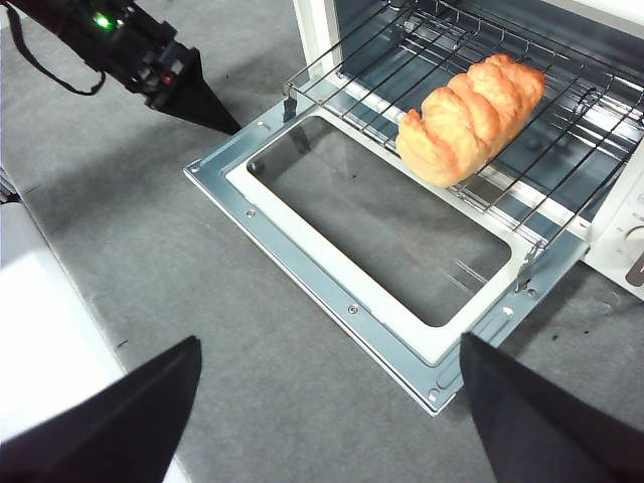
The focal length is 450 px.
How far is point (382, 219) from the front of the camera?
39.9cm

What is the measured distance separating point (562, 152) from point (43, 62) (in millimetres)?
624

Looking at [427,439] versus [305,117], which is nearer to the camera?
[427,439]

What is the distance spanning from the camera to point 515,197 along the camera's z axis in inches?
13.60

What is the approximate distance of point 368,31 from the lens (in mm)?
429

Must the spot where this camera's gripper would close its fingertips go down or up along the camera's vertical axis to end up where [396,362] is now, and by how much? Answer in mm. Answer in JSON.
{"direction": "down", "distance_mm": 51}

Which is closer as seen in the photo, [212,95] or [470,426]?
[470,426]

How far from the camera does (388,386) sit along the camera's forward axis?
0.325 m

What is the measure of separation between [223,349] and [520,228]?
244 mm

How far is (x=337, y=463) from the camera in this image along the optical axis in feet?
0.992

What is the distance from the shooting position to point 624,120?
1.289 feet

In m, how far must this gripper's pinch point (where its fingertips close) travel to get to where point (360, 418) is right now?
0.215

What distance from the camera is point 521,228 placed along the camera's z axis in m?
0.338

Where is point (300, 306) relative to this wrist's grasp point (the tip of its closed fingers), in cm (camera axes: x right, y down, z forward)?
(-2.5, 2.4, 24.4)

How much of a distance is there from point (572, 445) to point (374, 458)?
0.832 ft

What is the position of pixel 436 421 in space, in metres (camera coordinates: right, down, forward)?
(0.072, 0.123, 0.310)

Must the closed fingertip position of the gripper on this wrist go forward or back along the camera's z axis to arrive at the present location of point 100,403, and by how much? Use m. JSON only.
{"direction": "back", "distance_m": 0.038}

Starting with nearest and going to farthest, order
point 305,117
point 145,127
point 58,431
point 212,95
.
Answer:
point 58,431 < point 212,95 < point 305,117 < point 145,127

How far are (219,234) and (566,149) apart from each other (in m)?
0.315

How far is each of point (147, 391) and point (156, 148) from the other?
434mm

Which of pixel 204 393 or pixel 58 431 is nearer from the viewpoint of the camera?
pixel 58 431

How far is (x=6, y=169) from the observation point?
0.491 m

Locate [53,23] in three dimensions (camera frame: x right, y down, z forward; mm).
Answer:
(-203, -159, 333)

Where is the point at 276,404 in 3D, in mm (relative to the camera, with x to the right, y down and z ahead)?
(-39, 118, 327)

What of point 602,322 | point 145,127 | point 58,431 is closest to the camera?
point 58,431

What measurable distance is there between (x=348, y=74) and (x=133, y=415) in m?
0.388

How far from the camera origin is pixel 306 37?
16.46 inches
